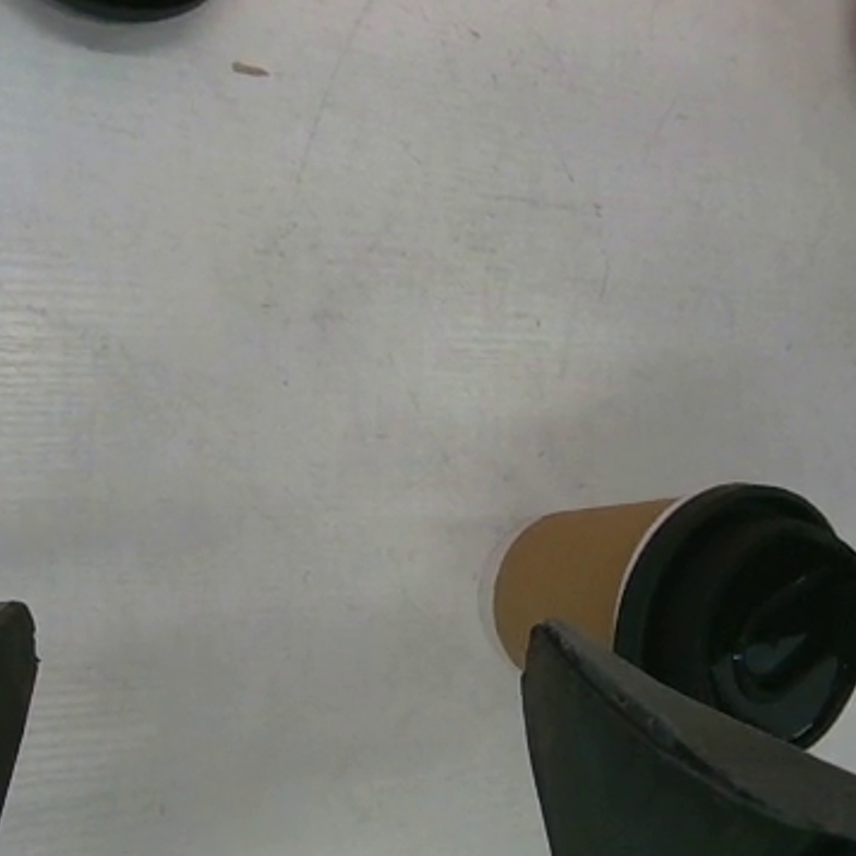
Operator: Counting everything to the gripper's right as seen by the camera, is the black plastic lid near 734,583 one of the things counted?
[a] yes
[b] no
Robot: a
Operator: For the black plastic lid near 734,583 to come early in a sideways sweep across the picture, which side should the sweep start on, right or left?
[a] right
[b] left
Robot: a
